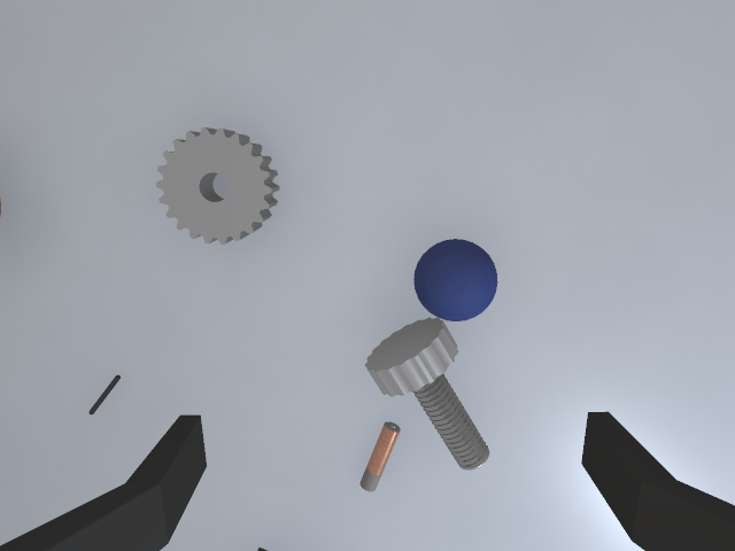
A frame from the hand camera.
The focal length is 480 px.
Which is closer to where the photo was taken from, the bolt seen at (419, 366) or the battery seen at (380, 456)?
The bolt.
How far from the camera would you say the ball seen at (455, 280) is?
23.0cm.
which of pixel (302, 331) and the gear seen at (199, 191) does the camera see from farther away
Pixel (302, 331).
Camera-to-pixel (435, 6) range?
24.0cm.
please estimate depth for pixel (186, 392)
29.1cm.
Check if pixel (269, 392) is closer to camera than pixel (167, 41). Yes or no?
No.
